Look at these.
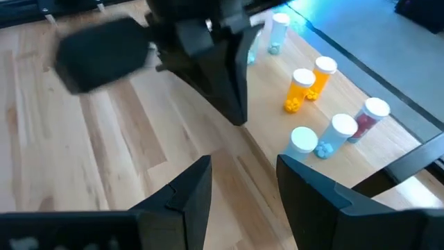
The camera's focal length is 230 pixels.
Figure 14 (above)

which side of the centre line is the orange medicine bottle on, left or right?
right
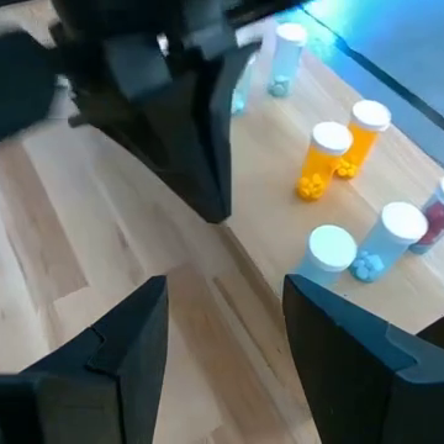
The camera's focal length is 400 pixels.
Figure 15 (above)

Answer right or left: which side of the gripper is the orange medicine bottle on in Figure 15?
right
